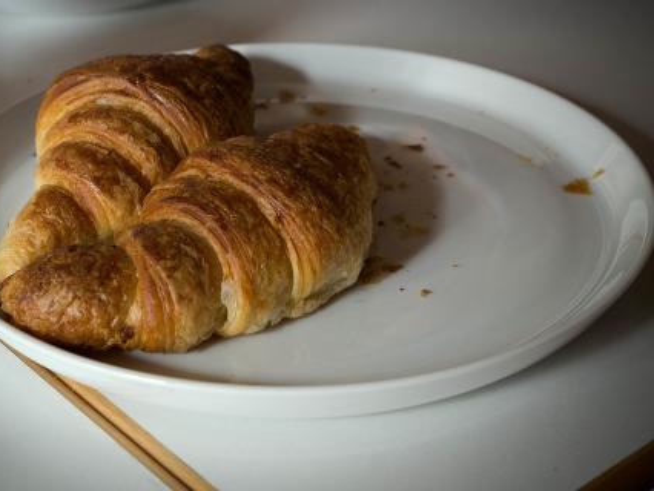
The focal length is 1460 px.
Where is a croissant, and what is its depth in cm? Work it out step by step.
Location: (212, 249)
Edge pixels: (25, 329), (372, 181)
Apparent span = √((372 - 25)² + (329 - 181)²) = 377 px
Physical span ≈ 12.5 cm
Distance = focal length × physical span / apparent span = 1460 × 12.5 / 377 = 48.4 cm
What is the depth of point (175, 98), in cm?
54.6
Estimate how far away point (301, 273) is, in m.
0.490
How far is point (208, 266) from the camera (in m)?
0.478
